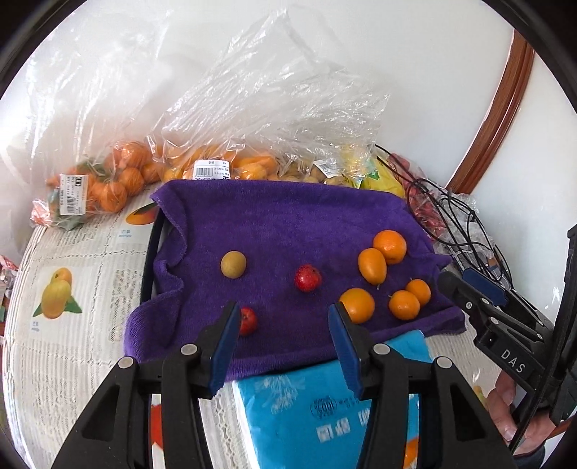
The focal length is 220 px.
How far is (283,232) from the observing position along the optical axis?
0.261 meters

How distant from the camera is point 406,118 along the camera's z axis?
0.346 metres

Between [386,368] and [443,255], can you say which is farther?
[443,255]

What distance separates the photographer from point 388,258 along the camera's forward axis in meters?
0.245

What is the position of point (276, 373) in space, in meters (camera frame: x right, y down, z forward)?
(-0.006, 0.077, 0.124)

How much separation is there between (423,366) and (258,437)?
9.2 cm

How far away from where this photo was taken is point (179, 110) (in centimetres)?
20.3

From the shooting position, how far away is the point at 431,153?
0.428 meters

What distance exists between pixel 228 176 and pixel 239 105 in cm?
8.9

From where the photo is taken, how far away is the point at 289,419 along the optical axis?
9.8cm

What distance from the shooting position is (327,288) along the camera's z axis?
0.740ft

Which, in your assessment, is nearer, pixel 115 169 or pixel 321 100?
pixel 115 169

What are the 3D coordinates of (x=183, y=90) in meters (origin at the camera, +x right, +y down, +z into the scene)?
(-0.140, -0.221, 0.224)

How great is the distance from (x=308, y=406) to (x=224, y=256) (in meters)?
0.146

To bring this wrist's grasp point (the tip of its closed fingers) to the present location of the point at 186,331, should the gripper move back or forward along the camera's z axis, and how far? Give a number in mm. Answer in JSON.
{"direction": "forward", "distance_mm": 36}

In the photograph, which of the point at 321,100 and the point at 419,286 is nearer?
the point at 419,286

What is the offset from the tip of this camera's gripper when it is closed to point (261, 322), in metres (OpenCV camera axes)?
(-0.021, 0.029, 0.058)

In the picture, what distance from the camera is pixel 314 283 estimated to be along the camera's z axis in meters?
0.207

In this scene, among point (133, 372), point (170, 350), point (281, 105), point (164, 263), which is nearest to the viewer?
point (133, 372)

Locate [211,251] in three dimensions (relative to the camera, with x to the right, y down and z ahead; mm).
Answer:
(-77, 1, 223)

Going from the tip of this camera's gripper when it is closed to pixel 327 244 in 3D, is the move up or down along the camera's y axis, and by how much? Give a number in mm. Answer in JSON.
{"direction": "up", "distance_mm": 42}

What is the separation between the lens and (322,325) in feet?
0.656

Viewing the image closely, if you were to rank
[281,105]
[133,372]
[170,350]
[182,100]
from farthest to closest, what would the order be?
[281,105] → [182,100] → [170,350] → [133,372]

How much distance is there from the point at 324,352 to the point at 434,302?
0.172 metres

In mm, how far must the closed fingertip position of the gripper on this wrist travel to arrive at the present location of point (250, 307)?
73

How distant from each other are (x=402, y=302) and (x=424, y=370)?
0.161m

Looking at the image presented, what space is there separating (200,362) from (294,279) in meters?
0.151
